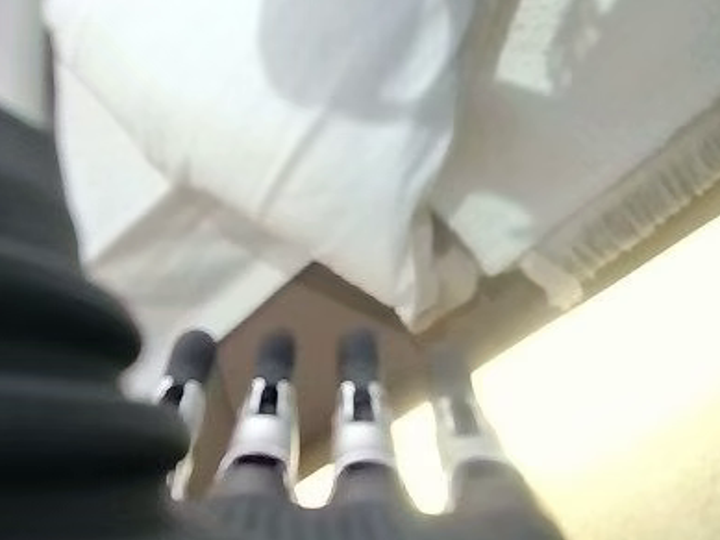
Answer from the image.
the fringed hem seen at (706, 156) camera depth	18.0 inches.
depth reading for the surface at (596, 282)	20.3 inches.
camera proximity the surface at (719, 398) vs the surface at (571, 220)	The surface at (571, 220).
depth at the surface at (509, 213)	17.9 inches.
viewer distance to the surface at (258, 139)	16.7 inches.
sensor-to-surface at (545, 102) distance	17.3 inches.
